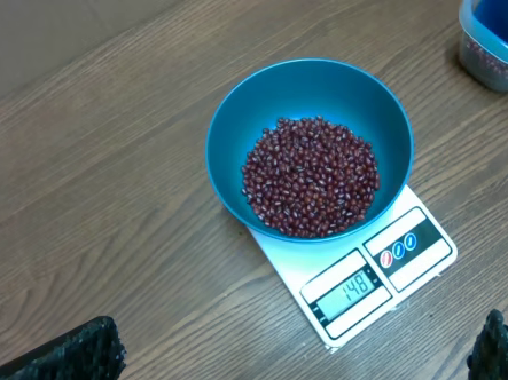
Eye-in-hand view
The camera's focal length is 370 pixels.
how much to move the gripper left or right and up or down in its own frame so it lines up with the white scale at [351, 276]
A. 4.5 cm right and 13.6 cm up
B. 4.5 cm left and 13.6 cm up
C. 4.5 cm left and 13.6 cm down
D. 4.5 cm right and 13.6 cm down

D.

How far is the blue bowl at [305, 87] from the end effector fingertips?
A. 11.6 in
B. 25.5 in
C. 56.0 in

A.

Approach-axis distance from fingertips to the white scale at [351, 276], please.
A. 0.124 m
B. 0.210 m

B.

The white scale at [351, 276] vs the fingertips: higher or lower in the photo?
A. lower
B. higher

B.

